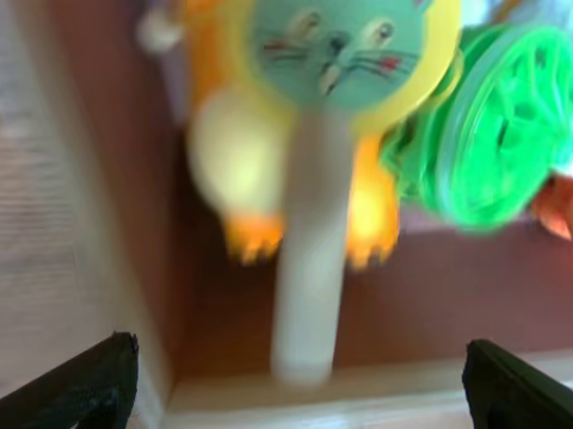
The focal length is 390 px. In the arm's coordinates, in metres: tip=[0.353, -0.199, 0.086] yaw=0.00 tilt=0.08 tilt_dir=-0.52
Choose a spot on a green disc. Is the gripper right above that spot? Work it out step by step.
Green disc: pixel (493, 131)
Going straight down, the gripper lands at: (289, 192)
Gap right in the picture ≈ 0.048 m
Gap up in the picture ≈ 0.050 m
Picture right, in the arm's axes = (cos(yaw), sin(yaw)) = (cos(0.00), sin(0.00)) = (1.000, 0.000)
Picture up, in the arm's axes = (-sin(yaw), cos(yaw)) = (0.000, 1.000)
Move = gap right × picture right + gap up × picture up = 0.048 × (1.000, 0.000) + 0.050 × (0.000, 1.000) = (0.048, 0.050) m
Goal = tip + move = (0.353, -0.199) + (0.048, 0.050) = (0.401, -0.149) m
Length of the move = √(0.048² + 0.050²) = 0.069 m
Lined up (within 0.02 m)? 0.069 ≥ 0.02, so no
